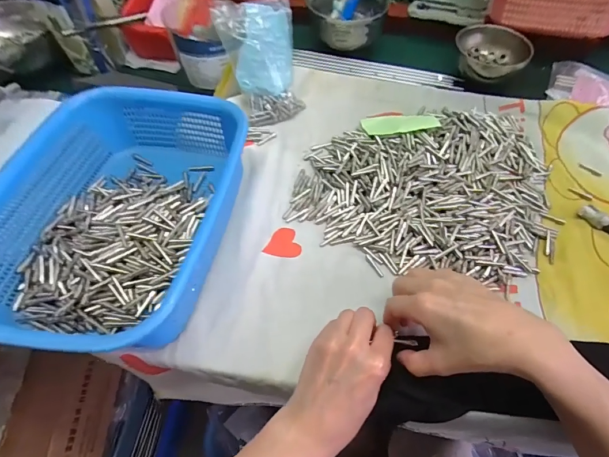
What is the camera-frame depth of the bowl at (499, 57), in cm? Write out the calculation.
Edges: (456, 48), (534, 49)
Physical span parallel to the image plane ~ 11.6 cm
Span in the image = sqrt((534 - 456)**2 + (49 - 48)**2) = 78 px
Focal length ~ 340 px
Distance = focal length * physical span / span in the image = 340 * 11.6 / 78 = 50.6 cm
